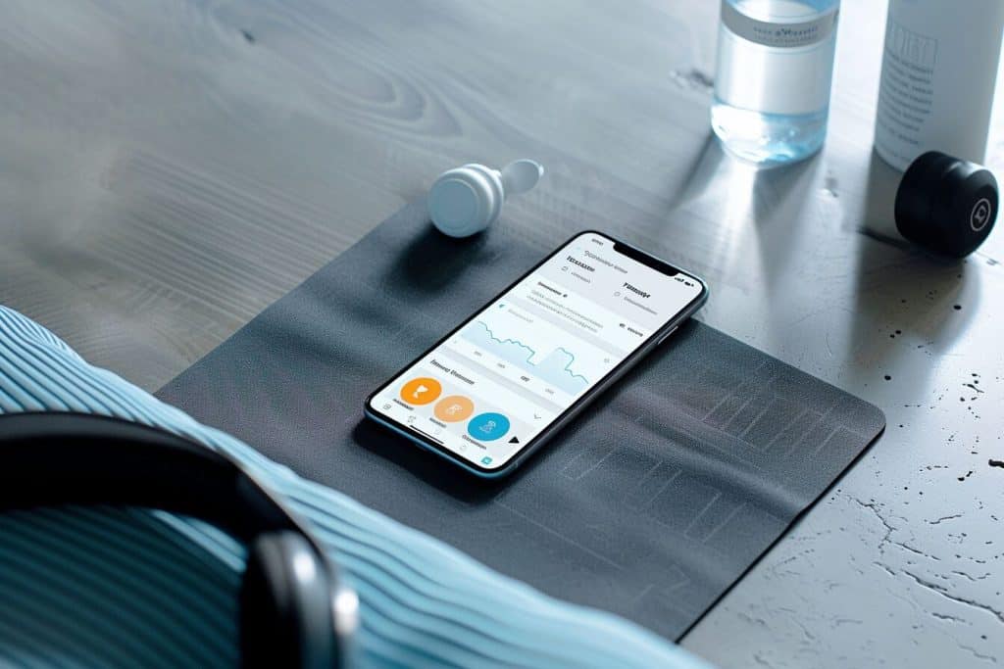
[request] Distance of the white wireless earbud located at (476, 195) relative to the gray yoga mat located at (590, 484)? Answer in m.
[reply] Around 0.173 metres
[request] Estimate how far from the lens the black bottle lid is. Answer in m.
[reply] Around 0.970 metres
[request] Looking at this photo, what's the depth of the white wireless earbud? Answer in m.
[reply] Around 0.993 metres
[request] The spot at (462, 252) or the spot at (71, 496), farther from camera?
[reply] The spot at (462, 252)
[request] the depth at the smartphone? Answer in m.
[reply] Around 0.932 metres
